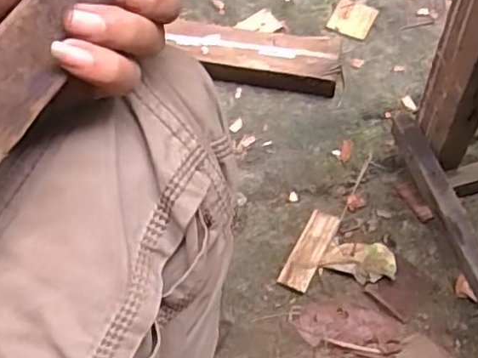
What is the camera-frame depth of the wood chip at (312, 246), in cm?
71.9
